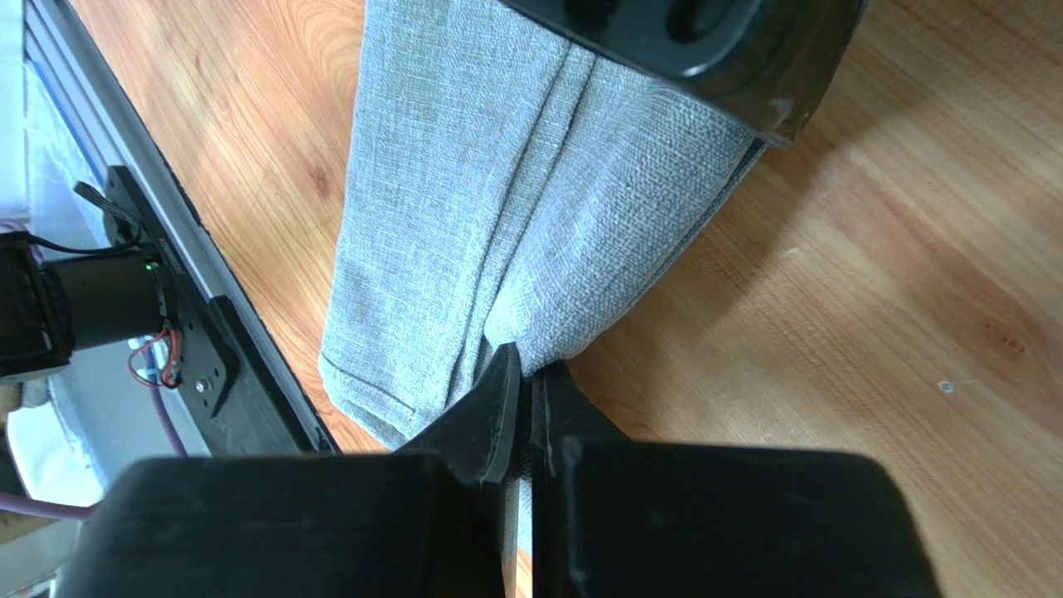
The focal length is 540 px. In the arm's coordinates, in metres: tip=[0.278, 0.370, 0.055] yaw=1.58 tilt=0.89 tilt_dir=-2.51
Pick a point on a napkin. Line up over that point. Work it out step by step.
Napkin: pixel (500, 187)
Where the gripper would land: (594, 328)
Offset right in the picture ~ -0.031 m
Offset up in the picture ~ 0.047 m
Picture right, in the arm's axes = (cos(yaw), sin(yaw)) = (cos(1.58), sin(1.58)) = (-0.009, 1.000)
Picture up, in the arm's axes = (-sin(yaw), cos(yaw)) = (-1.000, -0.009)
Move = offset right * picture right + offset up * picture up = -0.031 * (-0.009, 1.000) + 0.047 * (-1.000, -0.009) = (-0.047, -0.031) m
Goal = tip + move = (0.278, 0.370) + (-0.047, -0.031) = (0.231, 0.339) m
Distance to move = sqrt((-0.047)**2 + (-0.031)**2) = 0.056 m
Already lined up (within 0.02 m)? 0.056 >= 0.02, so no
